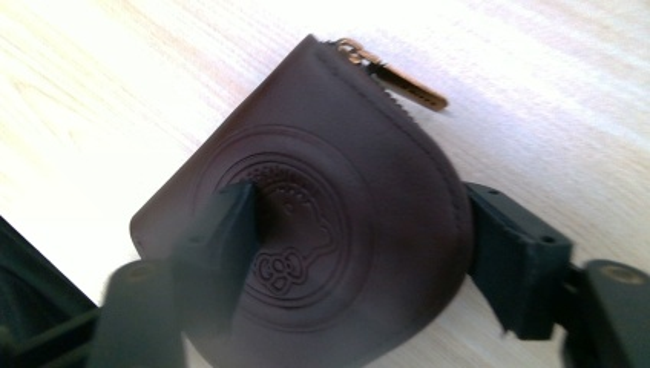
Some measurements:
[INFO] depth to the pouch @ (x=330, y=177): 3.7 inches
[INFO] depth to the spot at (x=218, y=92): 5.1 inches
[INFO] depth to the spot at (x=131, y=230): 5.1 inches
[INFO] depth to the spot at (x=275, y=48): 4.7 inches
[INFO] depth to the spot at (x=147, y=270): 2.5 inches
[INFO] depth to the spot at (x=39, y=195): 6.6 inches
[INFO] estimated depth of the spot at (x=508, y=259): 2.8 inches
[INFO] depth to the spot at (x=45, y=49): 5.9 inches
